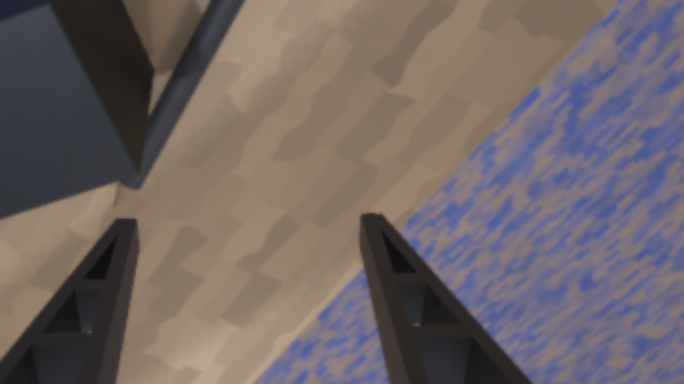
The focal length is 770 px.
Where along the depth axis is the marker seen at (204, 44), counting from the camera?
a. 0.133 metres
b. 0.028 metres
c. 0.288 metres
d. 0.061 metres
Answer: c
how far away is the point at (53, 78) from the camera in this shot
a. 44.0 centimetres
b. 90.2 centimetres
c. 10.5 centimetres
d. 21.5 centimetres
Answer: d
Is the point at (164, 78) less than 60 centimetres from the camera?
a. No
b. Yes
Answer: b
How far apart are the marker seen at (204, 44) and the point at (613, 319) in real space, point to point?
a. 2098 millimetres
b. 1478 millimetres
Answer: b
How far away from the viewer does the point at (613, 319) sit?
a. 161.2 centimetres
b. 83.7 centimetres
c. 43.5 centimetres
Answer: a
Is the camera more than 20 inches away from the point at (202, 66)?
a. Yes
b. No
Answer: b
